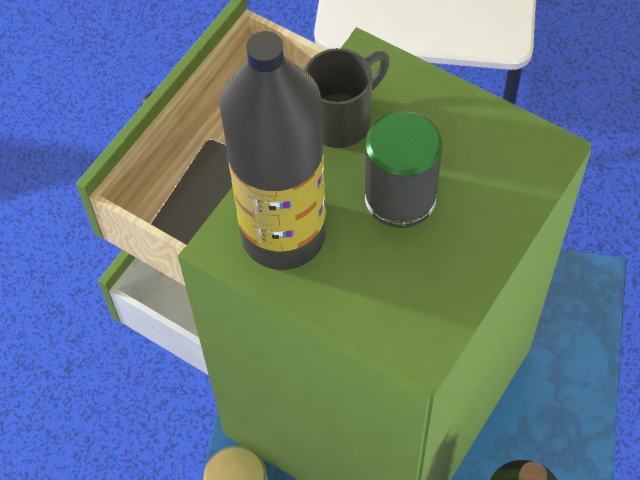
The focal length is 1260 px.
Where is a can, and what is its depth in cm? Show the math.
Pixel: (402, 168)
Edges: (365, 167), (439, 171)
Apparent size = √((439 - 365)² + (171 - 167)²) = 74 px
True size ≈ 7.2 cm
Depth = focal length × true size / apparent size = 1260 × 7.2 / 74 = 122.6 cm
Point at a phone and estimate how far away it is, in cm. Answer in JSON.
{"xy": [196, 193], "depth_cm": 145.3}
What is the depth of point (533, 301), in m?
1.544
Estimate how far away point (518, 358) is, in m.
1.717
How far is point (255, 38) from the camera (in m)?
1.022
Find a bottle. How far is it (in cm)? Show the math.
Pixel: (275, 155)
Edges: (227, 153), (322, 147)
Apparent size = √((322 - 227)² + (153 - 147)²) = 95 px
True size ≈ 8.5 cm
Depth = focal length × true size / apparent size = 1260 × 8.5 / 95 = 112.7 cm
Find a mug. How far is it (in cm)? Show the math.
Pixel: (344, 84)
Edges: (341, 147), (348, 50)
Apparent size = √((348 - 341)² + (147 - 50)²) = 97 px
True size ≈ 10.3 cm
Depth = focal length × true size / apparent size = 1260 × 10.3 / 97 = 133.8 cm
